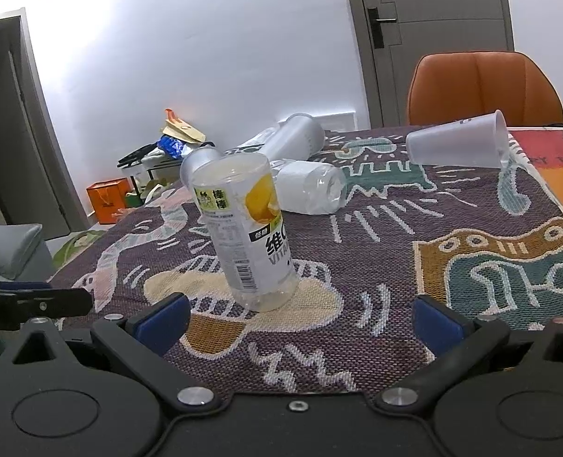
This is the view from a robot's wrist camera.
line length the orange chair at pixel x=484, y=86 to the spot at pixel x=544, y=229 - 749 mm
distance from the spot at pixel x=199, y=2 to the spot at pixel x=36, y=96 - 1571 mm
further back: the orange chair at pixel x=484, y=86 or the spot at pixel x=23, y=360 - The orange chair at pixel x=484, y=86
